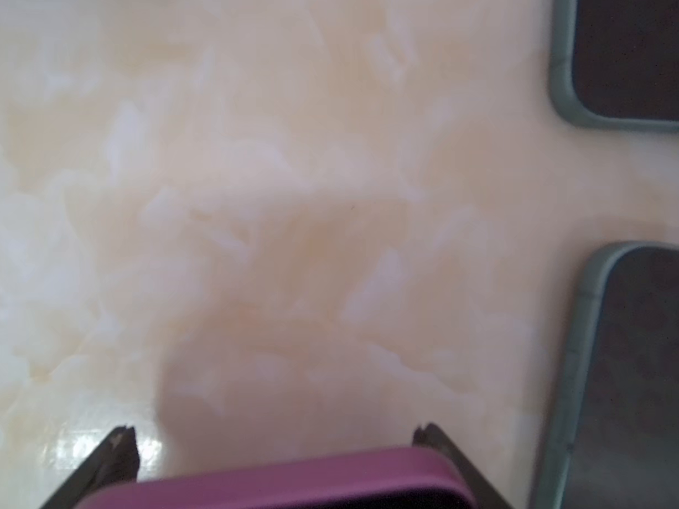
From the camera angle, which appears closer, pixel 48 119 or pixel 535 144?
pixel 48 119

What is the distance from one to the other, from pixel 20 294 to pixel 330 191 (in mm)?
95

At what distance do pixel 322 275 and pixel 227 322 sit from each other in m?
0.030

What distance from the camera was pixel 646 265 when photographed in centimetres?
11.3

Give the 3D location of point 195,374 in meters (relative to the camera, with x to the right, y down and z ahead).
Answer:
(-0.043, 0.033, 0.104)

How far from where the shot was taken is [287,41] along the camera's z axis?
0.103m

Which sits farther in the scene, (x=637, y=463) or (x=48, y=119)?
(x=637, y=463)

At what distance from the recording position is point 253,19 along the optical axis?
0.332 ft

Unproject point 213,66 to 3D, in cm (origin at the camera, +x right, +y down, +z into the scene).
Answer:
(-3.7, -5.1, 10.0)

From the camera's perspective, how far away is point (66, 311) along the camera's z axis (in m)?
0.096

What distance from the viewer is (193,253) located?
10.2cm

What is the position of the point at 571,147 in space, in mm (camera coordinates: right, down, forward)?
(64, -29, 119)

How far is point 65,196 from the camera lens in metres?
0.095

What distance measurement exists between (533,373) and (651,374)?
0.086ft

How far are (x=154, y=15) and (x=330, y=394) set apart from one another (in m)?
0.115

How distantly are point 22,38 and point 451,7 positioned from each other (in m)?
0.124

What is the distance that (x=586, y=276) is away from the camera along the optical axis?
11.8cm

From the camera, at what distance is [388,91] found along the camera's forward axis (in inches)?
4.29

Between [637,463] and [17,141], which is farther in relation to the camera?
[637,463]

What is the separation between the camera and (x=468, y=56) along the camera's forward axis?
112 mm

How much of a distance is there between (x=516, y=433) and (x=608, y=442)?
0.82 inches
